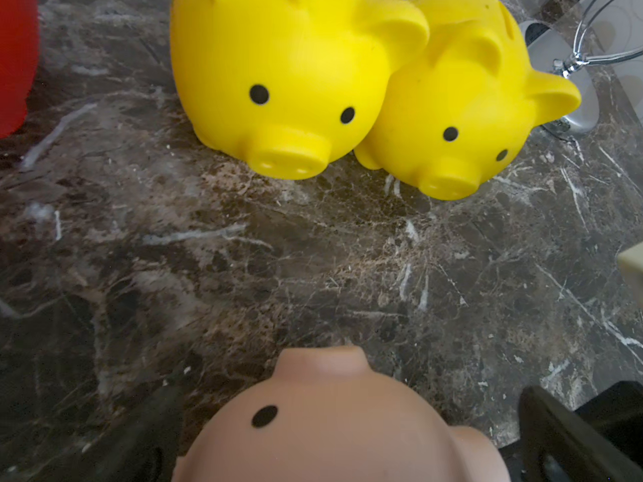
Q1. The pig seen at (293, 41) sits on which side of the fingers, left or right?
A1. Left

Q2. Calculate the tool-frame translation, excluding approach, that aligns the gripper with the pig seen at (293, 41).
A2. 2 centimeters to the left, 9 centimeters up

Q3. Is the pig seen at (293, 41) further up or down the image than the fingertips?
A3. Up

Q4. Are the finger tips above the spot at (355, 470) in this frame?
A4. Yes

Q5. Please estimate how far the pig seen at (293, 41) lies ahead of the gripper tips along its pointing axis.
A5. ~7 centimeters

